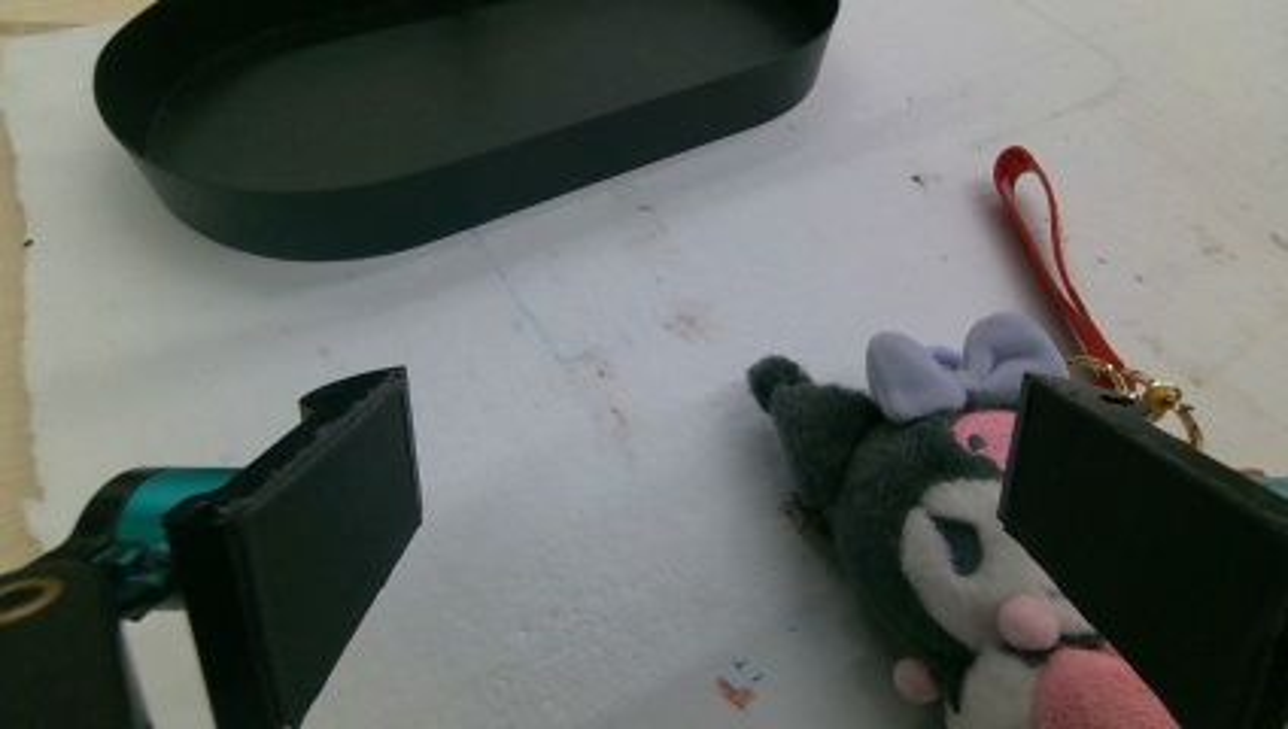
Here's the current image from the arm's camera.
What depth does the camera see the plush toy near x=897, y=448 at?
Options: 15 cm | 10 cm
15 cm

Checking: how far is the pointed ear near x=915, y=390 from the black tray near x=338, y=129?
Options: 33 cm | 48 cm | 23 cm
23 cm

